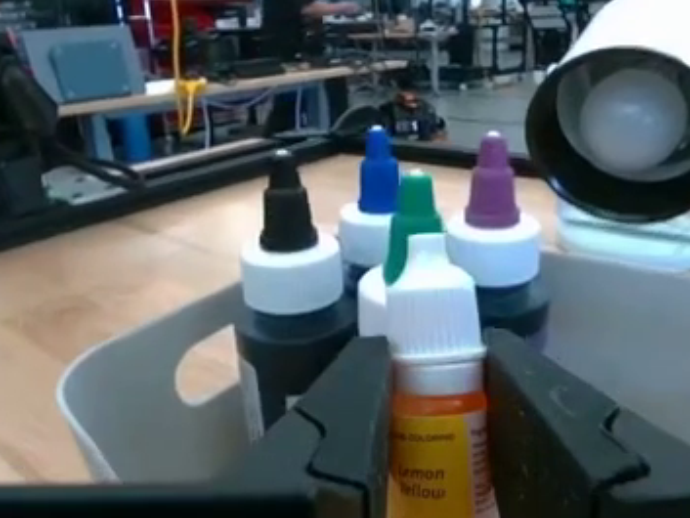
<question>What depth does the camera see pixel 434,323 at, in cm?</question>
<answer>9.9 cm.</answer>
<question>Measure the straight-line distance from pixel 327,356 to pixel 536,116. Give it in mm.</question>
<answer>247 mm.</answer>
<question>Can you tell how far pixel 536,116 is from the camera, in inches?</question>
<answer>14.2 in.</answer>
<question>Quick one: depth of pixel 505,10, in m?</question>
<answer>4.534 m.</answer>
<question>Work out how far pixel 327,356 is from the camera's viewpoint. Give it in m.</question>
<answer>0.172 m.</answer>
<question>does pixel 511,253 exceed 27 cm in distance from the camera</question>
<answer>Nope.</answer>
